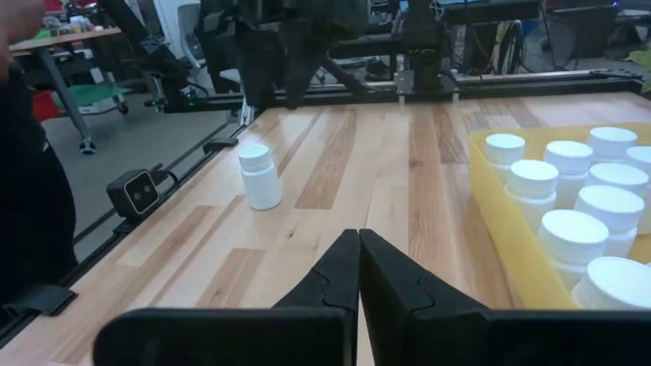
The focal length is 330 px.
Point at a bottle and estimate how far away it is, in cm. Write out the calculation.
Location: (262, 186)
Opposite edges: (252, 145), (268, 208)
Size in the image = √((268 − 252)² + (208 − 145)²) = 65 px
Actual size ≈ 7.7 cm
Depth = focal length × actual size ÷ size in the image = 330 × 7.7 ÷ 65 = 39.1 cm
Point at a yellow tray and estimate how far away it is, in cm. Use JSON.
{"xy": [534, 279], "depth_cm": 21.8}
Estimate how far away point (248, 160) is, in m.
0.368
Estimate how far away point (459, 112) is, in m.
0.618
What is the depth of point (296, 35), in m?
0.289
